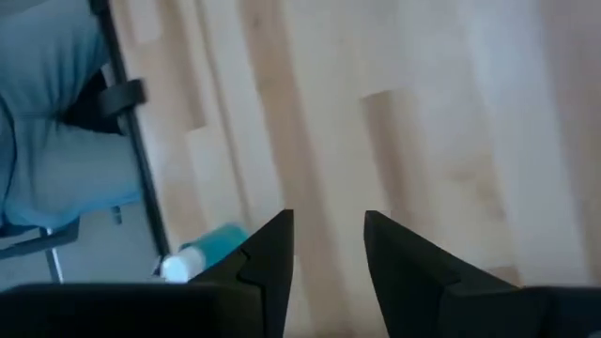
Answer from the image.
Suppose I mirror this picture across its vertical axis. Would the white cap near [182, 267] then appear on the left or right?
right
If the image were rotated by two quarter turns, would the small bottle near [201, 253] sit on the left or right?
right
